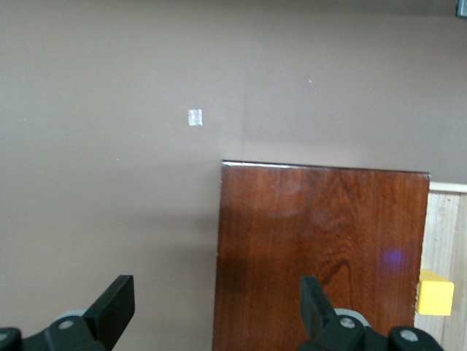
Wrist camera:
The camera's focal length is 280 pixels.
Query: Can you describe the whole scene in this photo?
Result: A glossy reddish-brown wooden panel stands out against a plain greyish-beige surface, with a small pale square mark above it. Dark gripper fingers reach in from the bottom edge. At the right, a small yellow object sits beside a strip of pale wood.
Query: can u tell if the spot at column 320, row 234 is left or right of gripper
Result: right
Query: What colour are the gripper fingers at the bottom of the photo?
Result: Black
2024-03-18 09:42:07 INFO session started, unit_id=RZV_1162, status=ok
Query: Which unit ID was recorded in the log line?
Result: The recorded unit ID is RZV_1162.
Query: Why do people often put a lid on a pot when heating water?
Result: A lid traps heat, so the water comes to the boil faster.
